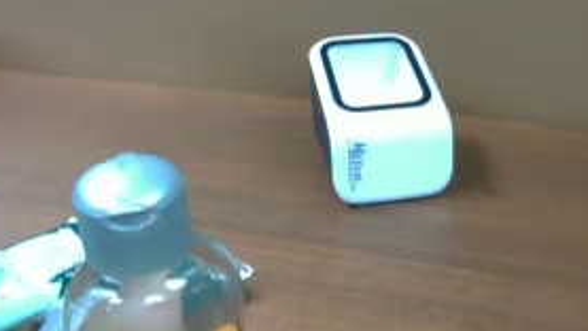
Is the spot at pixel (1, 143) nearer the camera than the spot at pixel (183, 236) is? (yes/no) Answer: no
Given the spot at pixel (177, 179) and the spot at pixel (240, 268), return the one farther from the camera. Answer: spot at pixel (240, 268)
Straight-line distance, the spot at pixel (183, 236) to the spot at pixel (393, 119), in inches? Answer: 11.7
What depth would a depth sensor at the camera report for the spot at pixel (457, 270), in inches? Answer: 16.7
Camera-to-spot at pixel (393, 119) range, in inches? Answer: 18.9
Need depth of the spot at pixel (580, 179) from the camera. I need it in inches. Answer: 20.2
